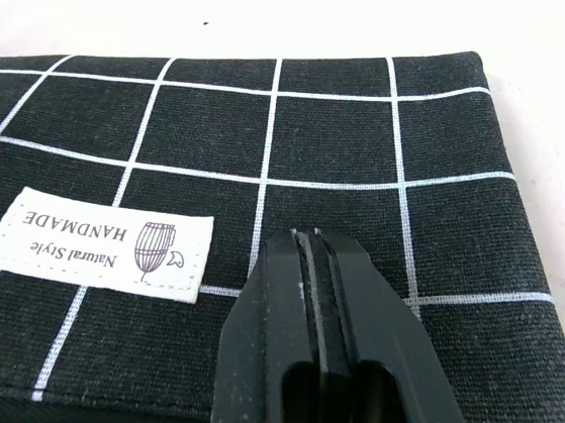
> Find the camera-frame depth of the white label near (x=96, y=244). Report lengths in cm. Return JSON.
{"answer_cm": 10.0}
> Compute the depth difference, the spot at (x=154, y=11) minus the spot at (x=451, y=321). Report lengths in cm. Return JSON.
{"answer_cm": 9.8}
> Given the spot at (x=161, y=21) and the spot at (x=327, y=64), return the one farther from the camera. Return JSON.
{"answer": "spot at (x=161, y=21)"}
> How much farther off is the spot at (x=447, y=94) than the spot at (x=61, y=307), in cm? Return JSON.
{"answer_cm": 3.8}
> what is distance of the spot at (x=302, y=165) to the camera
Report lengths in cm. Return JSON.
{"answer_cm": 11.6}
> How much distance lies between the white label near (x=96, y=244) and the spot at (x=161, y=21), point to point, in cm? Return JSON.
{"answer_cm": 12.5}
